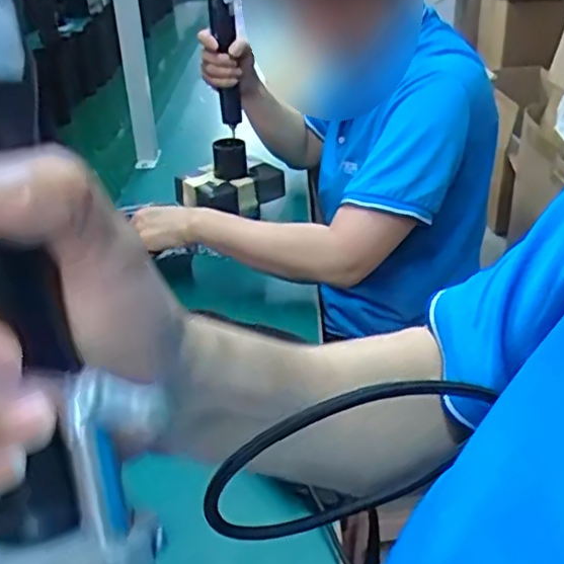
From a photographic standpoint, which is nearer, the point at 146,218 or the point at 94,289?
the point at 94,289

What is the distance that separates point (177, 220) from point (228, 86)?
26.3 centimetres

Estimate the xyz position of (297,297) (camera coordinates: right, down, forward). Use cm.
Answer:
(2.1, 2.1, 93.0)

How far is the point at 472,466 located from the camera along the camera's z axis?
22.4 cm

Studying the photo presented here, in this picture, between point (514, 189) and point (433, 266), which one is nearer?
point (433, 266)

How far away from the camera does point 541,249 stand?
278 millimetres

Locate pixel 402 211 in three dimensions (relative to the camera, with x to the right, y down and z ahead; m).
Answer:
(0.152, -0.090, 0.838)

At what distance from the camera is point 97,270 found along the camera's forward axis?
179 millimetres

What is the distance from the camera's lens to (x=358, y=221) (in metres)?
0.851

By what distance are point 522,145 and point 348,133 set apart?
125.3cm

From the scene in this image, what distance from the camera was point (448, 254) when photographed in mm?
989

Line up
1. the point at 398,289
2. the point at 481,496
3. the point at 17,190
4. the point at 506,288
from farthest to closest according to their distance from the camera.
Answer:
the point at 398,289 > the point at 506,288 > the point at 481,496 > the point at 17,190

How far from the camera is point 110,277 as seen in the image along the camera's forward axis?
0.183 m

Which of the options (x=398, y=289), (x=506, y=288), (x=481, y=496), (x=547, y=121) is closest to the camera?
(x=481, y=496)

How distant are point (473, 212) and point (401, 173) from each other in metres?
0.194

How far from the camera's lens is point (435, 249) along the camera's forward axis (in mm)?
977

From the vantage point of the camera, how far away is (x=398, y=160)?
0.826 m

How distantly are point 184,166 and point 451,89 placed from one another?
31.32 inches

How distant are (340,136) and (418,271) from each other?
244 millimetres

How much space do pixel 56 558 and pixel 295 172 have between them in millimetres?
1097

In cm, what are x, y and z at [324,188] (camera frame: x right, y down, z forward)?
(6.8, -14.9, 106.1)

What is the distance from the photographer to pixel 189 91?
1773 millimetres

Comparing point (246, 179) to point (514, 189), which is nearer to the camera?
point (246, 179)
